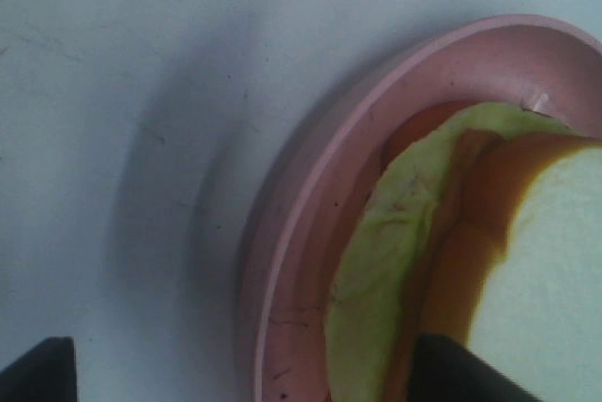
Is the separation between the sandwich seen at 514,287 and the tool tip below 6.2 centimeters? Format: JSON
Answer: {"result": false}
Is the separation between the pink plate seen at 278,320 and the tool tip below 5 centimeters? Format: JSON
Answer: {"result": false}
